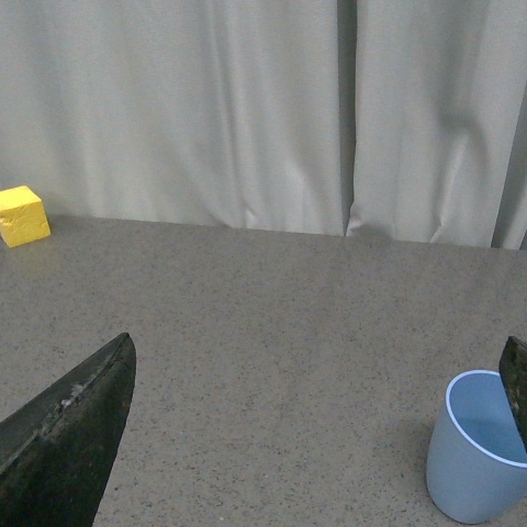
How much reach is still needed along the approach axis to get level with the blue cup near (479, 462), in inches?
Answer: ~3.9 inches
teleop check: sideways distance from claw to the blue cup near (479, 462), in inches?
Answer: Right: 4.8 inches
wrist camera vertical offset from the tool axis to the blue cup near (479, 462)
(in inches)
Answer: Down: 6.9 inches
